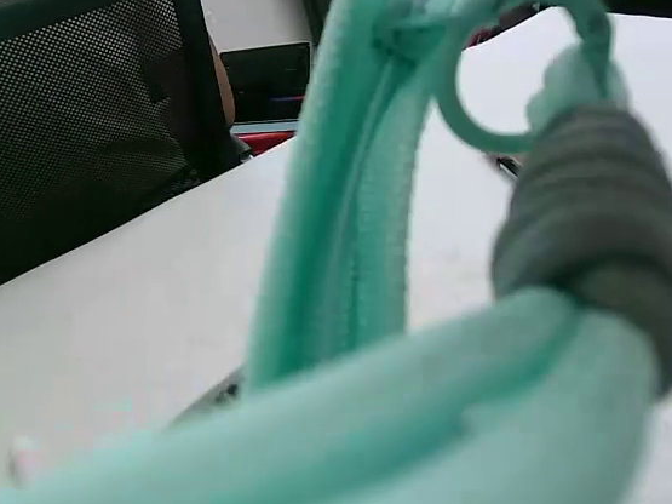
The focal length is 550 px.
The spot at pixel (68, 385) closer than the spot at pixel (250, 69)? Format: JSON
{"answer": true}
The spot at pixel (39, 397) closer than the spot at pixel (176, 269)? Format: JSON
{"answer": true}
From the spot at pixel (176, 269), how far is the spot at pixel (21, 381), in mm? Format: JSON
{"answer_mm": 113}
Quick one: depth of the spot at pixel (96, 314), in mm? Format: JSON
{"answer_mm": 371}
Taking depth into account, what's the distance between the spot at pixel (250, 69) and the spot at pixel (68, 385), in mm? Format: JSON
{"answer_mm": 1273}
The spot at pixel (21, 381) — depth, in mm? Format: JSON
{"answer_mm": 344}
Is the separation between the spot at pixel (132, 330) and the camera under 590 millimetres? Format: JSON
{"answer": true}
